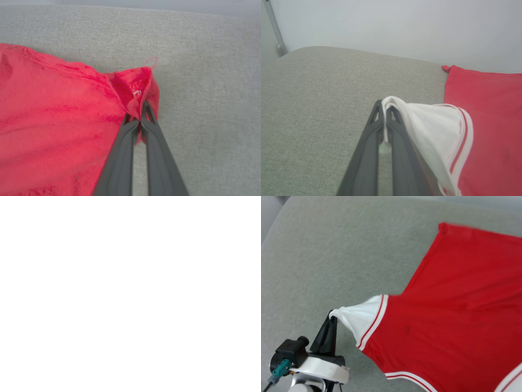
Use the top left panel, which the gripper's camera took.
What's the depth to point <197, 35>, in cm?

20.8

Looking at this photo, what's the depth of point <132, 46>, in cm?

20.8

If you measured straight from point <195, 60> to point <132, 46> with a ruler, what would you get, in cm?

10.0

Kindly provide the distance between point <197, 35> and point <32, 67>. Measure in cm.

26.3

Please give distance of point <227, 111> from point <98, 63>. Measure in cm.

20.2

